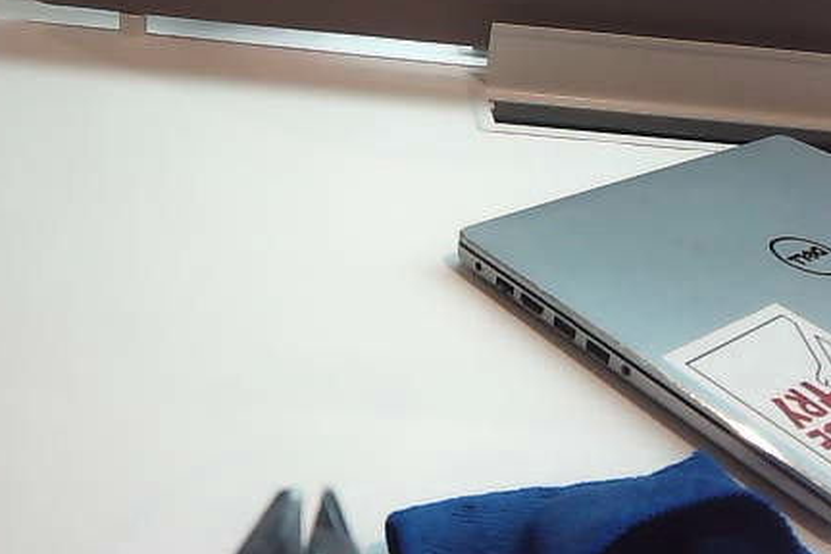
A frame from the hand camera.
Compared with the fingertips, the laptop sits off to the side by 20.5 centimetres to the right.
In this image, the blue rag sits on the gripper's right.
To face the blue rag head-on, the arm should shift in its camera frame down.
